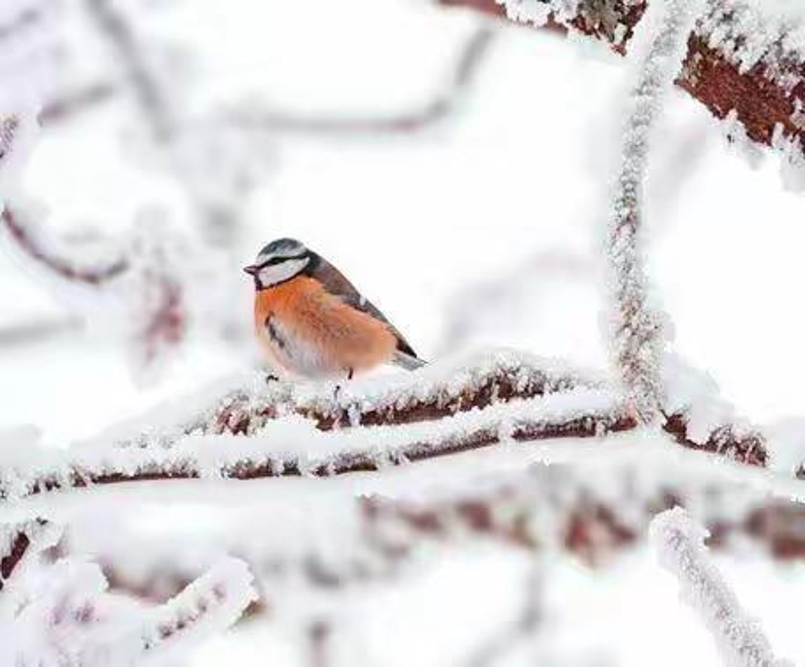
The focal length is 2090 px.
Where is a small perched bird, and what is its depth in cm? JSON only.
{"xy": [318, 316], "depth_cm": 110.6}
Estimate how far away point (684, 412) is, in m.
0.61
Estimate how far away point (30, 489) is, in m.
0.64
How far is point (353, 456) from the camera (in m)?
0.64
